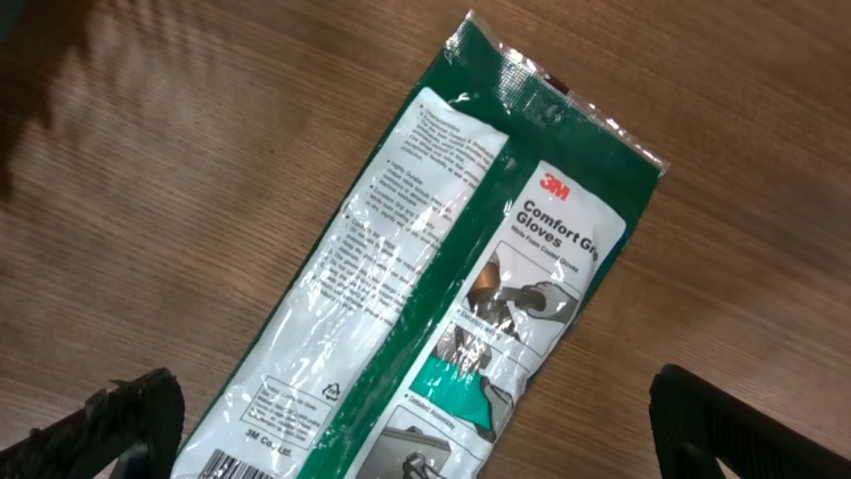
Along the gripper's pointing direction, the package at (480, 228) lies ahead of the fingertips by 5.2 inches.
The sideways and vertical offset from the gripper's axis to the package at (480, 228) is 1.1 inches right and 0.8 inches down.
